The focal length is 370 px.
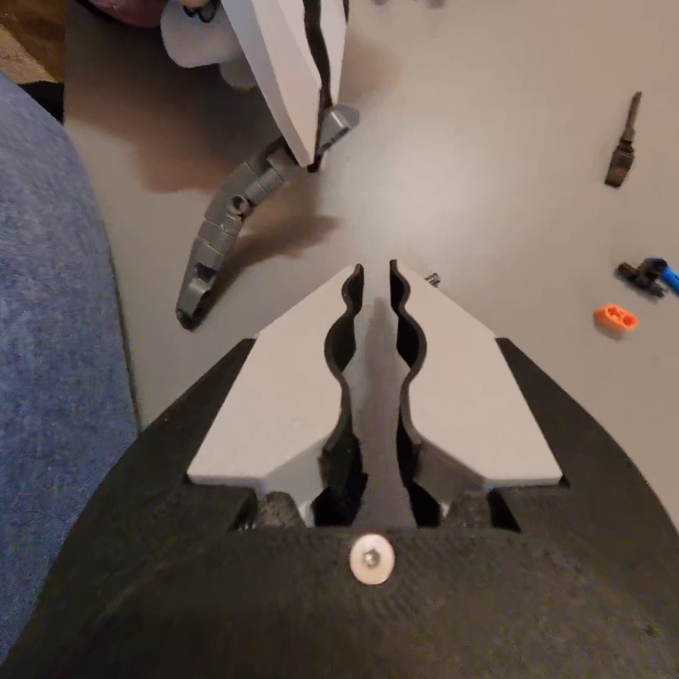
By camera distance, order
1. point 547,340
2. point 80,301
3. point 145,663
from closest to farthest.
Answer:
point 145,663, point 80,301, point 547,340

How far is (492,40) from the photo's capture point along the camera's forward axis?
18.1 centimetres

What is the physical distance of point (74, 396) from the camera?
0.436 ft

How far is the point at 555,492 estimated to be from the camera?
0.200 ft

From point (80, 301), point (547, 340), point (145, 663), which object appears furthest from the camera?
point (547, 340)

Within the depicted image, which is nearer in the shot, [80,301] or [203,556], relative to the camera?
[203,556]

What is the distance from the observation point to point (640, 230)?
0.17 metres

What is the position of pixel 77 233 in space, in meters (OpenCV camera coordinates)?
(-0.097, -0.041, 0.149)

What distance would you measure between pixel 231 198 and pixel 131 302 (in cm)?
6.7

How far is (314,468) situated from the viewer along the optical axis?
0.07m

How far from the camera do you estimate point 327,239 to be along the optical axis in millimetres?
172

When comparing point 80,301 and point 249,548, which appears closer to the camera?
point 249,548

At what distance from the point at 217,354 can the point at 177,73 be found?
0.14 meters

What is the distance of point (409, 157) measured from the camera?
17.5 centimetres

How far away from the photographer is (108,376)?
0.488ft

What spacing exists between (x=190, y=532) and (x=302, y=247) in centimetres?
13.2

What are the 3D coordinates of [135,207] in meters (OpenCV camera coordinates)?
(-0.092, -0.062, 0.177)

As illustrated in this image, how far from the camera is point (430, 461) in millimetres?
71

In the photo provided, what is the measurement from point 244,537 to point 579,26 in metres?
0.28

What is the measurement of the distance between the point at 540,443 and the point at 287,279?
0.420ft

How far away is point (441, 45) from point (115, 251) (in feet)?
0.64

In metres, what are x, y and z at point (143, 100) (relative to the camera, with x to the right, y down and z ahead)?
(-0.095, -0.119, 0.183)
